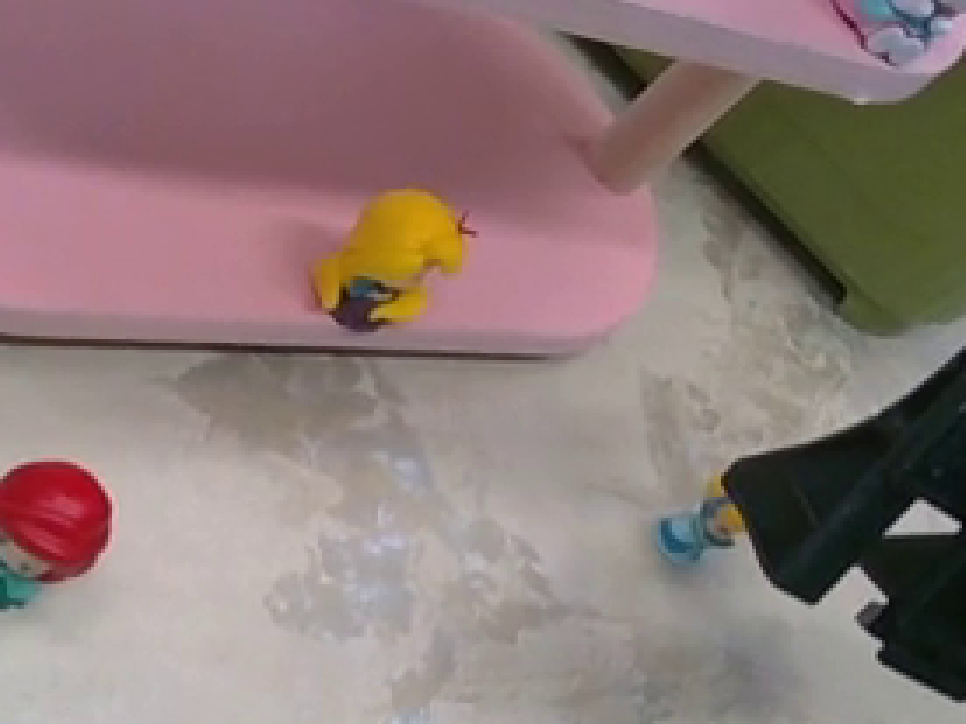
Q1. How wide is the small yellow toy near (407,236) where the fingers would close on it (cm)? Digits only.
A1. 3.0

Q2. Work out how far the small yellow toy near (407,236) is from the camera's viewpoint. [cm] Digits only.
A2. 44.7

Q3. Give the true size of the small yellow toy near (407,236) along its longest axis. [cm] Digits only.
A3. 5.8

